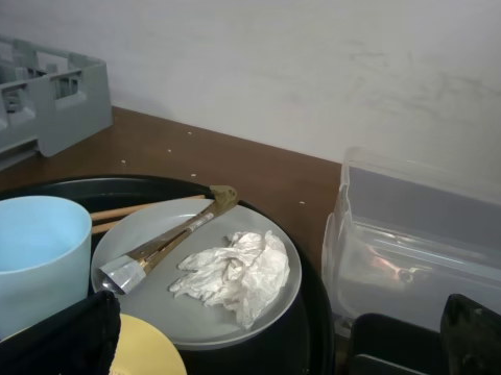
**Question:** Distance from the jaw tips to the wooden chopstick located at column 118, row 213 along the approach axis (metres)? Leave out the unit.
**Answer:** 0.24

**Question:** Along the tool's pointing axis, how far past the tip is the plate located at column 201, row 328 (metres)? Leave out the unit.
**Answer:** 0.13

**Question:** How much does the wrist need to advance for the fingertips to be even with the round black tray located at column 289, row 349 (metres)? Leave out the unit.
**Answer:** 0.12

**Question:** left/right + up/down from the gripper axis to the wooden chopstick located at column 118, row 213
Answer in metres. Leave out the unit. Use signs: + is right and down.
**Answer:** [-0.17, 0.11]

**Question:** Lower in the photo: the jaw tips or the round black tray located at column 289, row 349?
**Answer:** the round black tray located at column 289, row 349

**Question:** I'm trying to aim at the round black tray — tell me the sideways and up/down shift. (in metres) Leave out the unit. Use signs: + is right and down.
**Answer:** [0.01, 0.16]

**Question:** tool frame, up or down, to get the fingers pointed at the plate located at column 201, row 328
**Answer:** down

